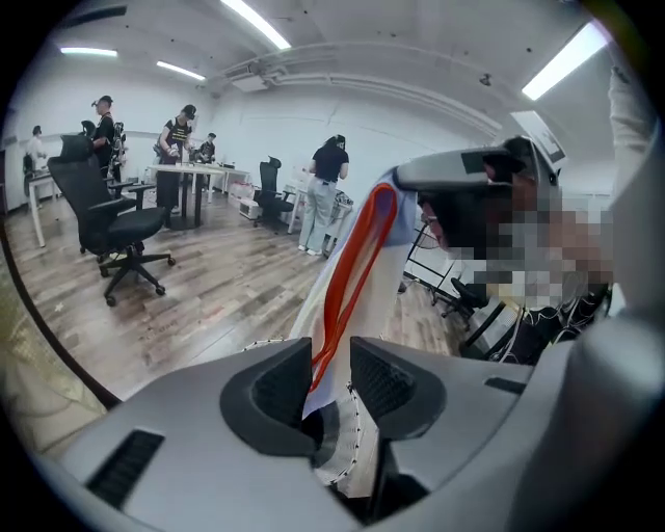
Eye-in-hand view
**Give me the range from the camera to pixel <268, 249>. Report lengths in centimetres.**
180.6 cm

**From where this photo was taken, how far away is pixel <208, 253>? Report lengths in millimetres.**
1322 mm

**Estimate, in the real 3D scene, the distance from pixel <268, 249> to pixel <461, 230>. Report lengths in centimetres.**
190.8 cm

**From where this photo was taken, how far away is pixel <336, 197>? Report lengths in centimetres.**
209.6 cm

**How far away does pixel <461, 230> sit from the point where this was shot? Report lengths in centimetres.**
12.2 cm

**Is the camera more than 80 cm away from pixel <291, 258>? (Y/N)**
Y

